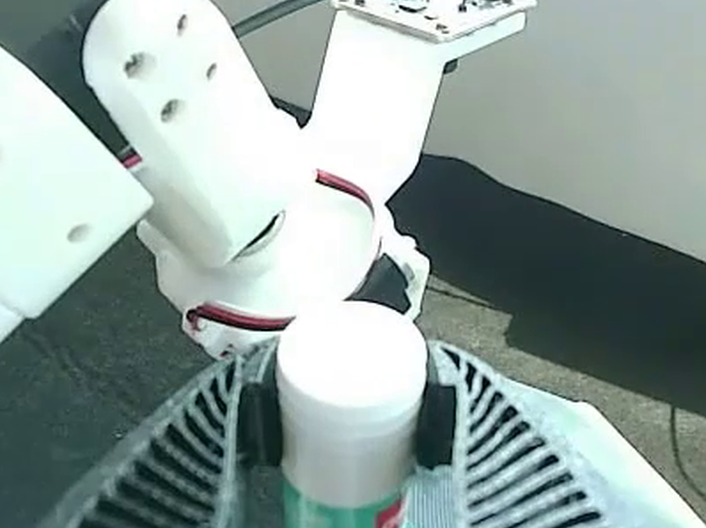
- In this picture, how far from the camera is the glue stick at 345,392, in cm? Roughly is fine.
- 11 cm
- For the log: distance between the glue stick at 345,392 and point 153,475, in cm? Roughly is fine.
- 3 cm
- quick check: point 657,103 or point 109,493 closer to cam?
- Point 109,493
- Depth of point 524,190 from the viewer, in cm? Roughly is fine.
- 59 cm
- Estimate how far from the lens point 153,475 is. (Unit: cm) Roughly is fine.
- 10 cm
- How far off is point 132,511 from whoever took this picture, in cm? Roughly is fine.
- 9 cm
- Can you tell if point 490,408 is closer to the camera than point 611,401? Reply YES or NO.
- YES
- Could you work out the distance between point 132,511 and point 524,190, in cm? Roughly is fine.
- 53 cm
